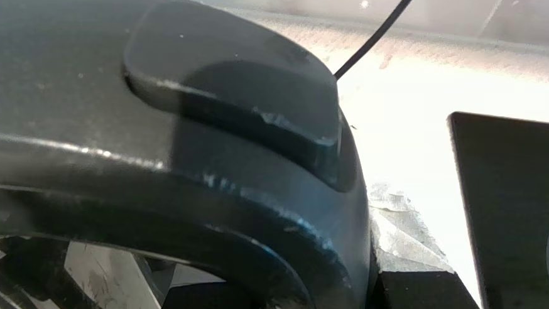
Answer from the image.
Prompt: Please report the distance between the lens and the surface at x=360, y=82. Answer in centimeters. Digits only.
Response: 46.3

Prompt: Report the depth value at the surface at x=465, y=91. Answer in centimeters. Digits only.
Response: 46.7

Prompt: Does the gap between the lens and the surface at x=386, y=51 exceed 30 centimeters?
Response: Yep

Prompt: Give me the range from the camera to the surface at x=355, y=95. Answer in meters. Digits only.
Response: 0.461

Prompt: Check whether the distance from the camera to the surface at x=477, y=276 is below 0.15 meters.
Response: Nope

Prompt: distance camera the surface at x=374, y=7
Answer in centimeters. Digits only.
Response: 40.7

